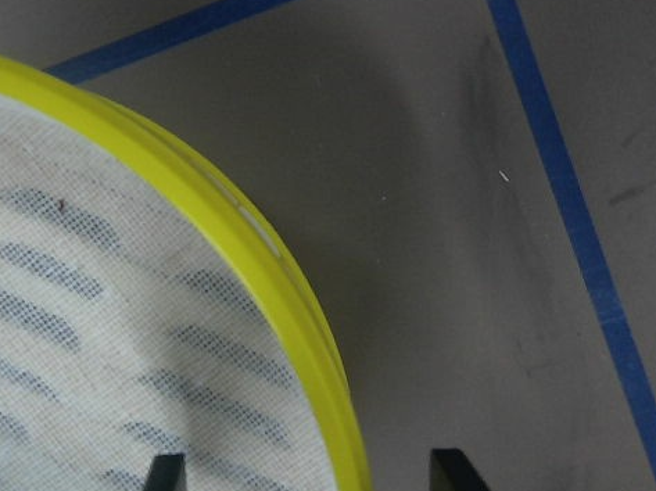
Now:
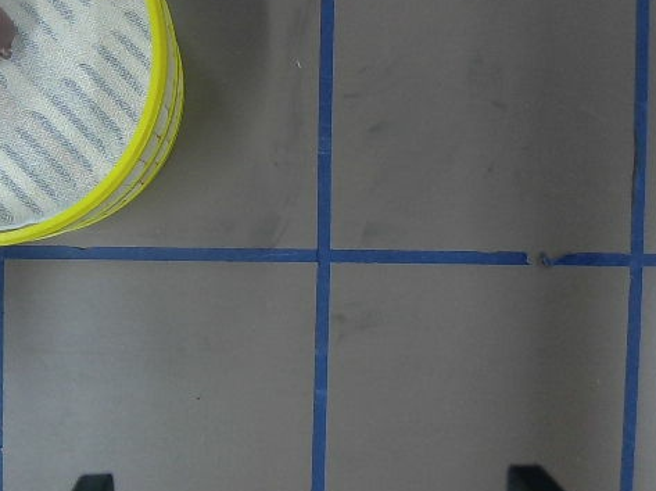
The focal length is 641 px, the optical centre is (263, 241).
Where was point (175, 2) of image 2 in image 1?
[234, 151]
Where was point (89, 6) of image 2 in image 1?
[95, 294]
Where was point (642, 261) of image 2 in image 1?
out of view
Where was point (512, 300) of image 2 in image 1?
out of view
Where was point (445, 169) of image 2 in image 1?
out of view
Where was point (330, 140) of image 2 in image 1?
[615, 292]
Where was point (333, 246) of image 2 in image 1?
out of view
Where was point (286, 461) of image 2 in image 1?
out of view
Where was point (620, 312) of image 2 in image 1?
out of view
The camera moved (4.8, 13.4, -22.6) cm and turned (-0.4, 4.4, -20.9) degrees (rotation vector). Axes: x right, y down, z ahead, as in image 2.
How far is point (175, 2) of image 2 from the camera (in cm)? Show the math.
Same point in image 1: (234, 151)
Lens distortion: small
Without the rotation = (234, 151) rotated by (0.4, -4.4, 20.9) degrees = (221, 133)
Parallax in y = 133 − 2 = 131 px
Pixels from centre = 133 − 241 = -108 px
Depth = (focal length × move down − pixels from centre × move ahead) / parallax = (641 × 13.4 − (-108) × (-22.6)) / 131 = (8589.4 − 2440.8) / 131 = 6148.6 / 131 = 46.9 cm
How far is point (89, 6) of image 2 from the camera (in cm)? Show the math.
Same point in image 1: (95, 294)
Lens distortion: small
Without the rotation = (95, 294) rotated by (0.4, -4.4, 20.9) degrees = (35, 217)
Parallax in y = 217 − 6 = 211 px
Pixels from centre = 217 − 241 = -24 px
Depth = (focal length × move down − pixels from centre × move ahead) / parallax = (641 × 13.4 − (-24) × (-22.6)) / 211 = (8589.4 − 542.4) / 211 = 8047 / 211 = 38.1 cm
